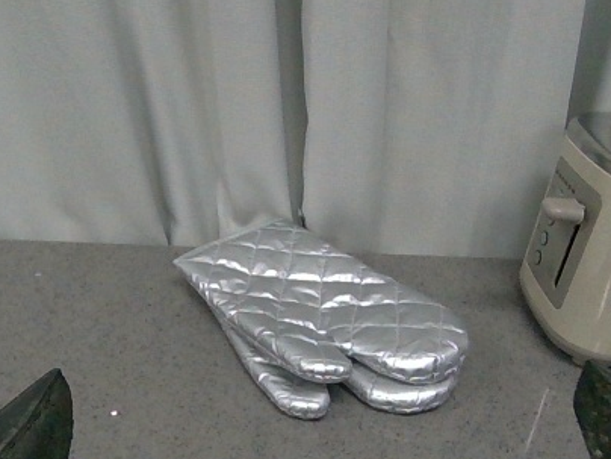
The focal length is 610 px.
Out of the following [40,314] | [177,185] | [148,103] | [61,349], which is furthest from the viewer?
[177,185]

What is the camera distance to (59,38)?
1.847 ft

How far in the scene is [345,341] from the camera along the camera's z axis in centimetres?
49.1

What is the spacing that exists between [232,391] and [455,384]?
0.18 m

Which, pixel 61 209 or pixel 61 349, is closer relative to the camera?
pixel 61 349

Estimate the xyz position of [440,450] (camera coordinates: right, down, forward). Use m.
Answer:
(0.100, 0.164, 0.444)

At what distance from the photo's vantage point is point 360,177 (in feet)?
2.08

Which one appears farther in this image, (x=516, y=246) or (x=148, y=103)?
(x=516, y=246)

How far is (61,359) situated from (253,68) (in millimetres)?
316

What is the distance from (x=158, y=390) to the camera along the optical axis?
0.48 m

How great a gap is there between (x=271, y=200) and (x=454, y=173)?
193mm

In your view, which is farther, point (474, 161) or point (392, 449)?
point (474, 161)

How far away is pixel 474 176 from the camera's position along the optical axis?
642 millimetres

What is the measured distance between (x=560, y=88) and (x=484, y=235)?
169 millimetres

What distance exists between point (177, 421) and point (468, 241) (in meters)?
0.39

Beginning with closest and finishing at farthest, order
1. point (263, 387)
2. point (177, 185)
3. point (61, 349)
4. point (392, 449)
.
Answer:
point (392, 449), point (263, 387), point (61, 349), point (177, 185)

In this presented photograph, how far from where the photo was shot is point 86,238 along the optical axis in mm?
676

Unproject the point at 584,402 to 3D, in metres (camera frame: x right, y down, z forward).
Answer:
(0.045, 0.028, 0.098)

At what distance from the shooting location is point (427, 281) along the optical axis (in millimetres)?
654

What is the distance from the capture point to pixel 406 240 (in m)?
0.69

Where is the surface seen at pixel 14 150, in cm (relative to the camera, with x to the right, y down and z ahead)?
(-30.7, -8.3, 62.1)

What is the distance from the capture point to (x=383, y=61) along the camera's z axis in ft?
1.89

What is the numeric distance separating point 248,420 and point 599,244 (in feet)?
1.00
